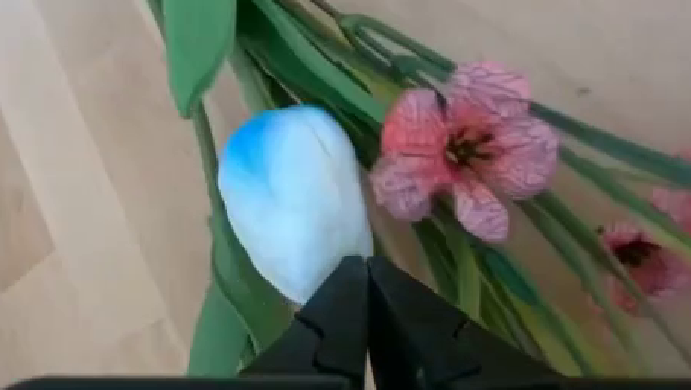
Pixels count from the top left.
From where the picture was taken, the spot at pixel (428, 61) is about 14.3 centimetres away.
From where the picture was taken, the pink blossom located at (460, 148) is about 11.7 centimetres away.
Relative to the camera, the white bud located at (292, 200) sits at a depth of 11.8 centimetres.
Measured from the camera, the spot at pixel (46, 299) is 21.3 centimetres away.
